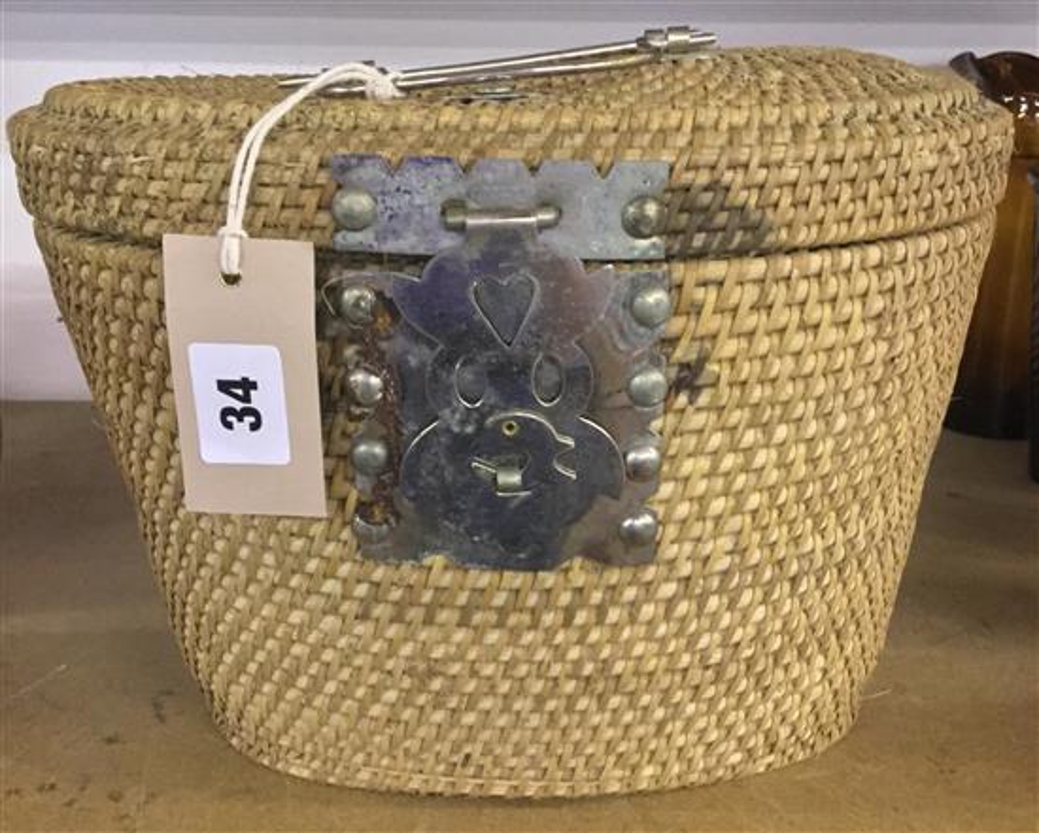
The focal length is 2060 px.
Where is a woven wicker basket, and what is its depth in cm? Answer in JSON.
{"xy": [749, 420], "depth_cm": 54.9}
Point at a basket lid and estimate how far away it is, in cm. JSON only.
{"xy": [681, 116], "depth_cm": 52.0}
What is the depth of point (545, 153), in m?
0.517
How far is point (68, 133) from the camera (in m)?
0.554
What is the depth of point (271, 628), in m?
0.587
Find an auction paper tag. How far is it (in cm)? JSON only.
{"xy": [246, 378], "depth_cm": 53.6}
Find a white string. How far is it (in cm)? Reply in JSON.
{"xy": [257, 136], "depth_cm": 52.3}
